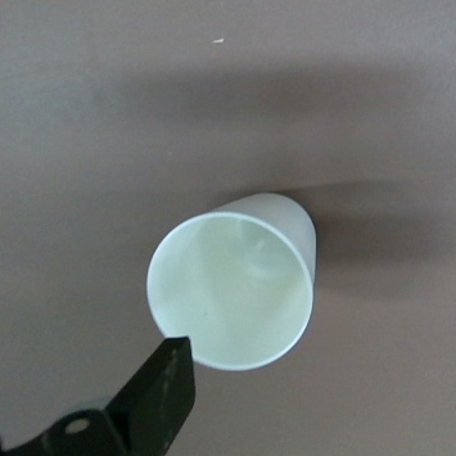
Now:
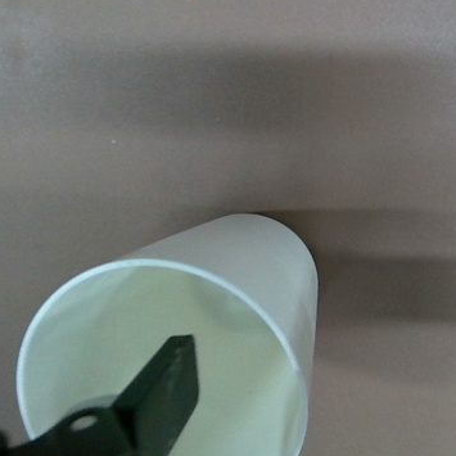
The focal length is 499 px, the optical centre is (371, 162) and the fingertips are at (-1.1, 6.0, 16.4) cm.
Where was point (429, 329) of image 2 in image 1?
[396, 263]
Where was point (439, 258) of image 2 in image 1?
[401, 213]
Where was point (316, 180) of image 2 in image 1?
[311, 166]
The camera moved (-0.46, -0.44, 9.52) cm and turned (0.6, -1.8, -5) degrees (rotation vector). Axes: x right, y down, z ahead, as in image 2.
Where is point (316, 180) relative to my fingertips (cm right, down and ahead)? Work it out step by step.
Match in image 1: (311, 166)
Lens distortion: small, but the shift is too small to rely on once the turn is undone
Depth by eye ≈ 19.8 cm
Right of the camera = (x - centre x) · depth / focal length = (316 - 371) · 19.8 / 499 = -2.2 cm
Down from the camera = (y - centre y) · depth / focal length = (180 - 162) · 19.8 / 499 = 0.7 cm
From the fingertips = (right, down, depth) - fingertips = (-2.2, 0.7, 19.8) - (-1.1, 6.0, 16.4) = (-1.1, -5.3, 3.4) cm
Would closing now pinch that exact spot? no
